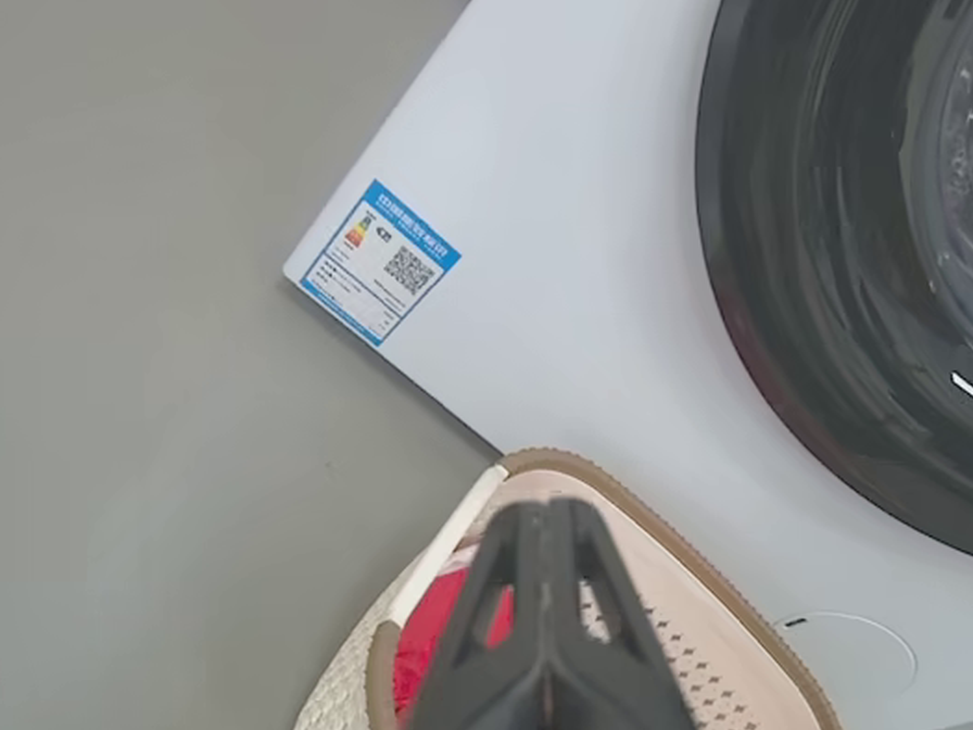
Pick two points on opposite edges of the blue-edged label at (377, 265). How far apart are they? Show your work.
Real size ≈ 7.1 cm
Edges: (336, 230), (417, 300)
Size in pixels = √((417 - 336)² + (300 - 230)²) = 107 px
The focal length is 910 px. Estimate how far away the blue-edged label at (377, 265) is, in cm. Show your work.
Distance = focal length × real size / size in pixels = 910 × 7.1 / 107 = 60.4 cm
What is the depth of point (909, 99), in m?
0.427
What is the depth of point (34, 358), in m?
0.494
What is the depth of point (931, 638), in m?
0.661
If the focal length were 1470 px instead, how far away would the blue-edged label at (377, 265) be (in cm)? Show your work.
Distance = focal length × real size / size in pixels = 1470 × 7.1 / 107 = 97.5 cm
